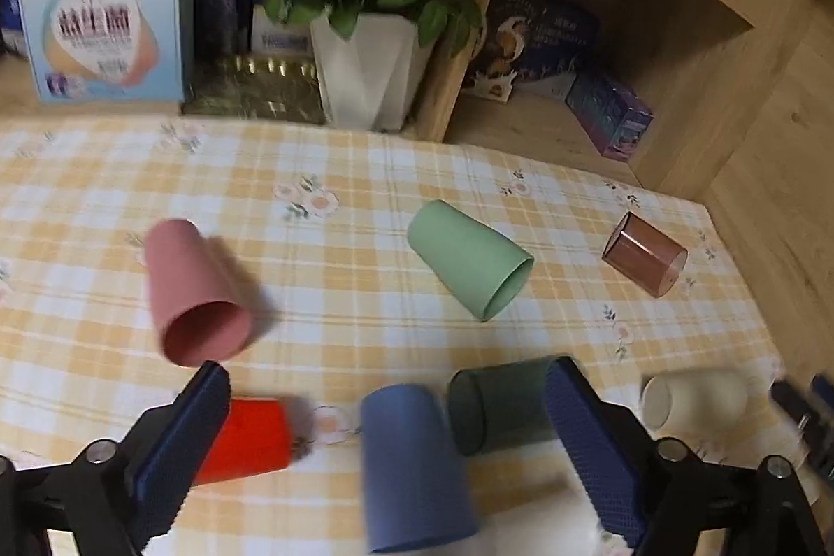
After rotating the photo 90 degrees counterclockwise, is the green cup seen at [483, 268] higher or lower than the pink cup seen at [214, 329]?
Higher.
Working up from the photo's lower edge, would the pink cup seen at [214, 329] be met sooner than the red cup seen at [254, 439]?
No.
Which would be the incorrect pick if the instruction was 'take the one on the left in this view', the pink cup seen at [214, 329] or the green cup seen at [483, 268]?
The green cup.
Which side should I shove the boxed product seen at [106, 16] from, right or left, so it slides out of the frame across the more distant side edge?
Left.
